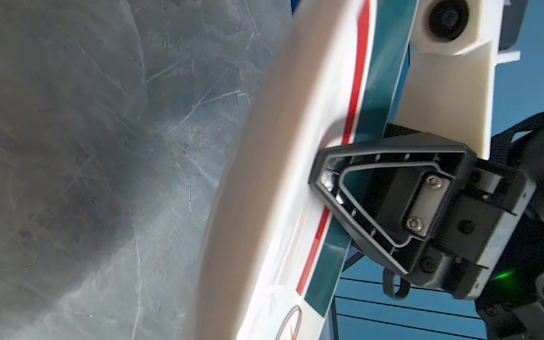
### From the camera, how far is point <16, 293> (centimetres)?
It's 15.1 cm away.

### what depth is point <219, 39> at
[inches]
Roughly 13.7 in from the viewpoint.

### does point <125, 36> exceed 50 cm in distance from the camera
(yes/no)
No

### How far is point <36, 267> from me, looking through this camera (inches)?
Estimated at 6.4 in.

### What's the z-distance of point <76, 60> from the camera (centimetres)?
Its depth is about 18.6 cm.

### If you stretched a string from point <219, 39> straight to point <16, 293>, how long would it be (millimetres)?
Looks like 263 mm.

